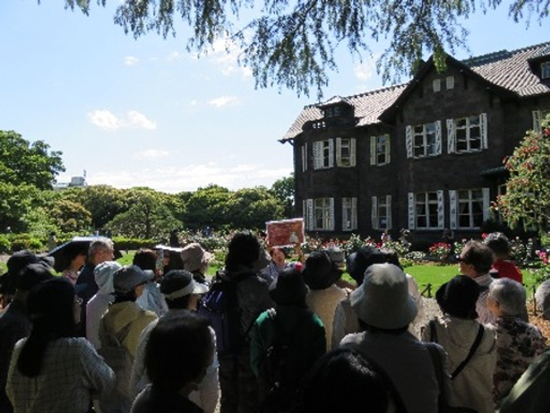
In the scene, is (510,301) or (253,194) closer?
(510,301)

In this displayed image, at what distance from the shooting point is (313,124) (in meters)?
29.4

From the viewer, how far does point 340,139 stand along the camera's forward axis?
28.3m

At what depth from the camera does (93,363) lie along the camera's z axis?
2.91 m

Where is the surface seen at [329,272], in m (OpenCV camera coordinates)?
(0.44, 0.52, 4.19)

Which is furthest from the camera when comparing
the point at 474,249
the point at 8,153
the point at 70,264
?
the point at 8,153

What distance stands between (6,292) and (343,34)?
4824mm

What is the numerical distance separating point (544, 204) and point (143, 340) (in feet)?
31.7

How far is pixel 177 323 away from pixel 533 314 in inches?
341

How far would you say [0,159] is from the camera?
142 ft

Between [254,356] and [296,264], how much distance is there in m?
1.87

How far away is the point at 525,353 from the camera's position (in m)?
3.46

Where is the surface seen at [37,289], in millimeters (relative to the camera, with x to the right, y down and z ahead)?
(-1303, 455, 2893)

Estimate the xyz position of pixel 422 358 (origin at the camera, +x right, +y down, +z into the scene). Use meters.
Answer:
(0.68, 0.70, 2.43)

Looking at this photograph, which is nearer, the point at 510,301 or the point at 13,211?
the point at 510,301

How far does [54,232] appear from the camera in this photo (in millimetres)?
36562

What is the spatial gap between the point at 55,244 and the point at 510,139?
21.9 m

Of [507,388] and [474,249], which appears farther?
[474,249]

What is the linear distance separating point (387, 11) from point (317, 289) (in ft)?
13.3

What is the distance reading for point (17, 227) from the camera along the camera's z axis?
34938 mm

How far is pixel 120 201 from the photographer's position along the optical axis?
5256 centimetres

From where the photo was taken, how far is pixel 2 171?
36.0 metres

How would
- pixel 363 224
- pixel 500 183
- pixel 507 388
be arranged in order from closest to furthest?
1. pixel 507 388
2. pixel 500 183
3. pixel 363 224
